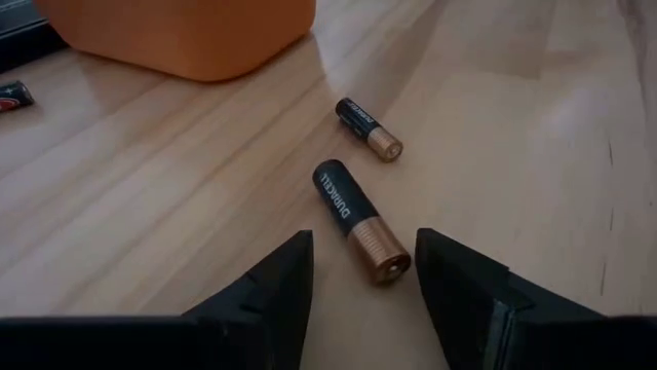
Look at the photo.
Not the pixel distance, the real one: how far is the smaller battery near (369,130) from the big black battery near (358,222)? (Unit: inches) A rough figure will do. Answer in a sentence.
The direct distance between the smaller battery near (369,130) and the big black battery near (358,222) works out to 2 inches.

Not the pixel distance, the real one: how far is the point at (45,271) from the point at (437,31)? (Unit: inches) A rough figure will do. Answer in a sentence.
The direct distance between the point at (45,271) and the point at (437,31) works out to 10 inches.

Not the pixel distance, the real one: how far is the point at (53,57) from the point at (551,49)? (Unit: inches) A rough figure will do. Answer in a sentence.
The direct distance between the point at (53,57) and the point at (551,49) works out to 14 inches.

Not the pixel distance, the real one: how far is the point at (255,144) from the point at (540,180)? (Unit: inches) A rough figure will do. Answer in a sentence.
The direct distance between the point at (255,144) and the point at (540,180) works out to 5 inches.

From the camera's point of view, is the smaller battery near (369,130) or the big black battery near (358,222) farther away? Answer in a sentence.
Of the big black battery near (358,222) and the smaller battery near (369,130), the more distant from the viewpoint is the smaller battery.

